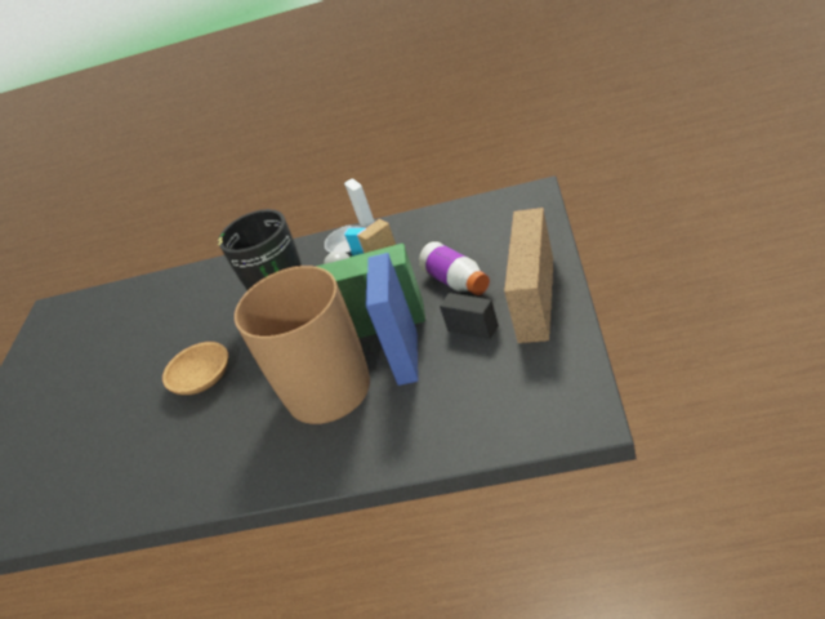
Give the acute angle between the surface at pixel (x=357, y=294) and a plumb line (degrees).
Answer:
0
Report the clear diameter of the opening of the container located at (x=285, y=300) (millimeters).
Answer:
120
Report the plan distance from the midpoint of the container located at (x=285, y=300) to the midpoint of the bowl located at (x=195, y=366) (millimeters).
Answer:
200
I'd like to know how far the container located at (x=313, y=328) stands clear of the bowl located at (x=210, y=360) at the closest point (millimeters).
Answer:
95
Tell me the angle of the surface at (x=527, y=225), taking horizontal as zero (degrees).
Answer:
0
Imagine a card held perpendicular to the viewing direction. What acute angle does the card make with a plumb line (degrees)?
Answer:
38
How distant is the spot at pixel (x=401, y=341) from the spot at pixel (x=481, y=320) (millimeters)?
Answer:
112
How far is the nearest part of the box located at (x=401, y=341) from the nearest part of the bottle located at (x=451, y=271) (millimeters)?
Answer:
77
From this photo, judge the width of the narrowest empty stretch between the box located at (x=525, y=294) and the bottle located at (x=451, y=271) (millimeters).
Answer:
41
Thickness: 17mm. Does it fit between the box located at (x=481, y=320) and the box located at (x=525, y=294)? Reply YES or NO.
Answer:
YES.
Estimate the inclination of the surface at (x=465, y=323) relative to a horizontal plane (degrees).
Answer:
90
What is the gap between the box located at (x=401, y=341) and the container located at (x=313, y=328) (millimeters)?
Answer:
30
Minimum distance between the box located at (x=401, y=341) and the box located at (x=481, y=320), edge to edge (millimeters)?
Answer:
41
